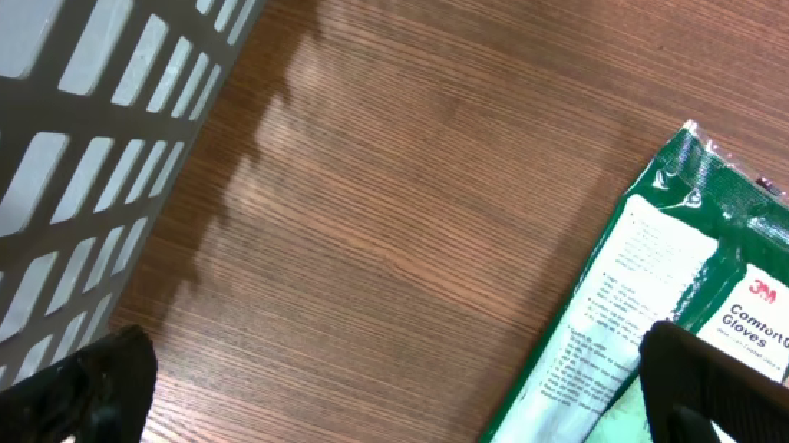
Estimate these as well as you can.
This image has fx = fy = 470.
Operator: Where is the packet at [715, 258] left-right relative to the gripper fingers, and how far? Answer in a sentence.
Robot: For the fingers to line up with the packet at [715, 258], the hand should shift 16.8 centimetres to the right.
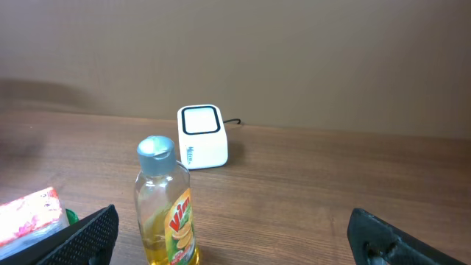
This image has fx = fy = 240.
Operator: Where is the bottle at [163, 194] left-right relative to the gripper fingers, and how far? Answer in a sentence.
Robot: For the fingers to line up with the bottle at [163, 194], the hand should shift 6.2 centimetres to the left.
